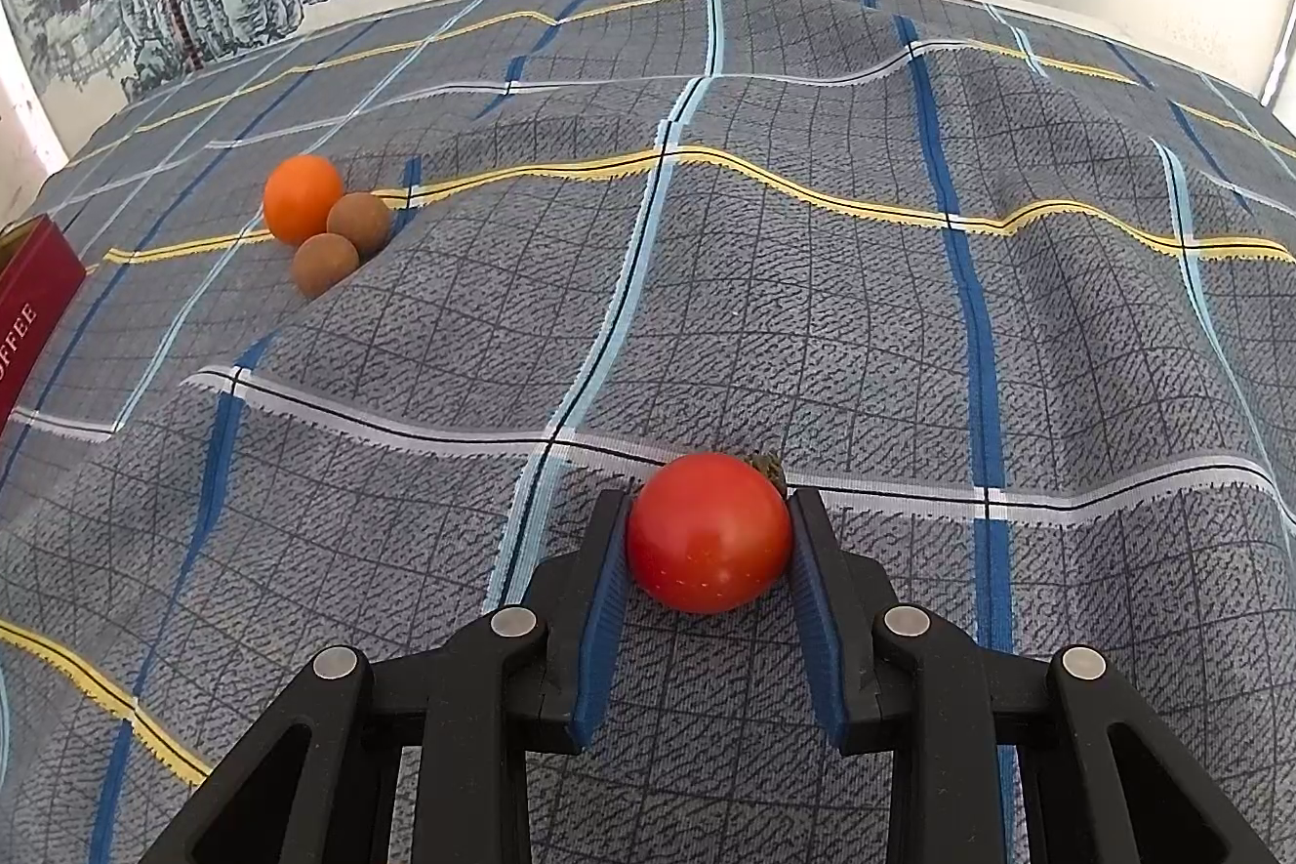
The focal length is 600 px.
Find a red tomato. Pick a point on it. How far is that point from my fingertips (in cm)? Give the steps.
Where the fingertips would meet: pixel (710, 517), depth ~ 12.9 cm
Red tomato: pixel (708, 531), depth ~ 10.2 cm
Ahead = object depth - fingertip depth = 10.2 - 12.9 = -2.7 cm
Right of the fingertips ~ -0.1 cm
Down from the fingertips ~ -0.5 cm
Straight-line distance = sqrt(ahead**2 + right**2 + down**2) = sqrt((-2.7)**2 + (-0.1)**2 + (-0.5)**2) = 2.7 cm
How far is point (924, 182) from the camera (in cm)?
21.1
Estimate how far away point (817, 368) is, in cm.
15.5
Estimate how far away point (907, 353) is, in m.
0.158
